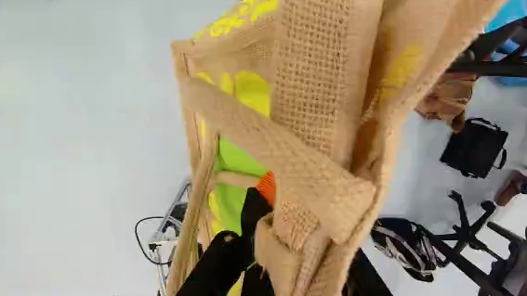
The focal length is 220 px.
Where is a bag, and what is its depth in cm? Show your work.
Position in the image: (473, 148)
Opposite edges: (465, 176), (491, 123)
Span in the image = sqrt((491 - 465)^2 + (176 - 123)^2) = 59 px
True span ≈ 35.9 cm
Depth = focal length * true span / span in the image = 220 * 35.9 / 59 = 133.9 cm
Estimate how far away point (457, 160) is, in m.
1.401
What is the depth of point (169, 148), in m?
1.175
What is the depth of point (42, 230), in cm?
116.9
